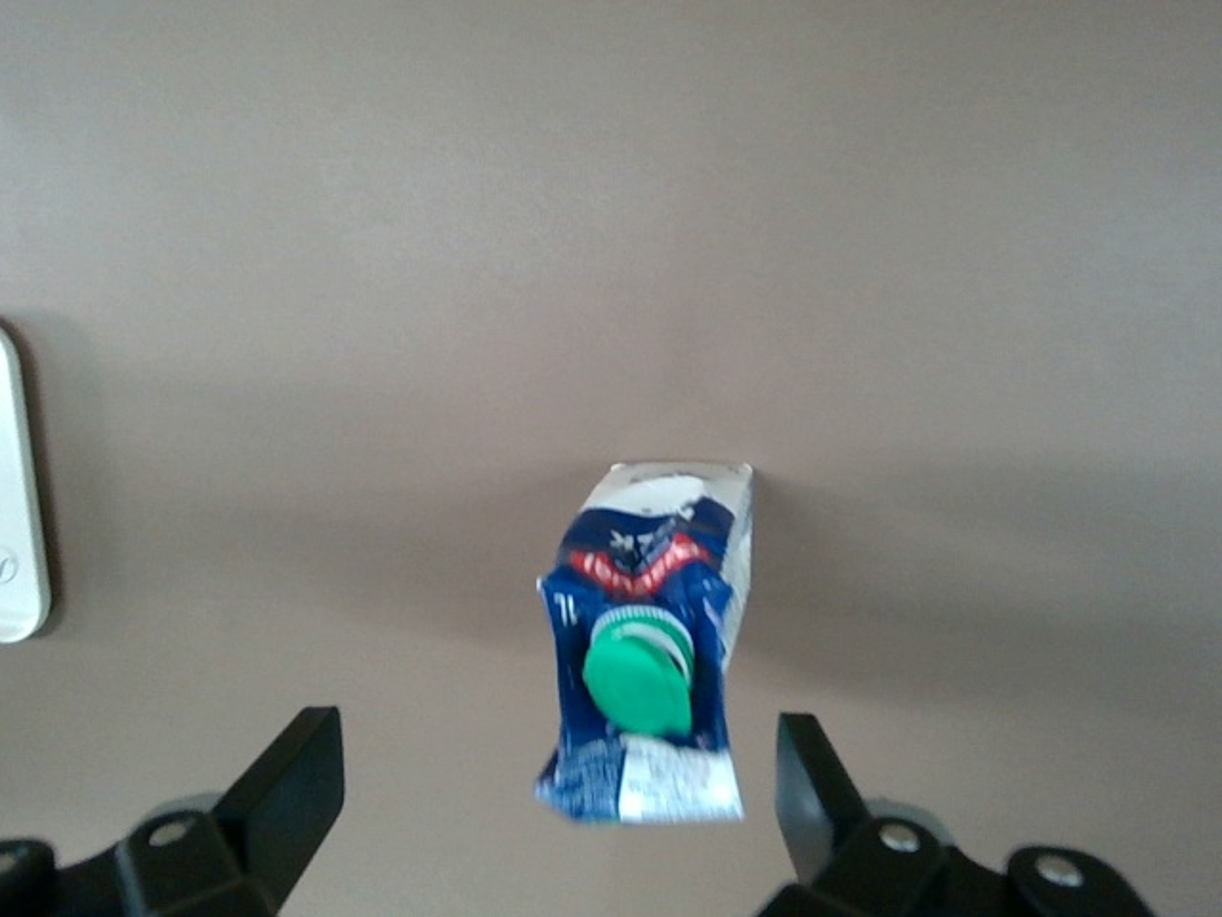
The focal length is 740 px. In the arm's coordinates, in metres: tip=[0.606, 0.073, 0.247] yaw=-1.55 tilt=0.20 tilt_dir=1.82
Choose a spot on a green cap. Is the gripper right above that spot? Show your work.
Green cap: at (642, 658)
Going straight down, the gripper lands at: (606, 649)
Error right in the picture ≈ 0.011 m
Error up in the picture ≈ 0.000 m
Picture right, in the arm's axes = (cos(yaw), sin(yaw)) = (cos(-1.55), sin(-1.55)) = (0.021, -1.000)
Picture up, in the arm's axes = (-sin(yaw), cos(yaw)) = (1.000, 0.021)
Move = error right × picture right + error up × picture up = 0.011 × (0.021, -1.000) + 0.000 × (1.000, 0.021) = (0.000, -0.011) m
Goal = tip + move = (0.606, 0.073) + (0.000, -0.011) = (0.606, 0.062) m
Distance to move = √(0.000² + (-0.011)²) = 0.011 m
Lined up (within 0.02 m)? 0.011 < 0.02, so yes
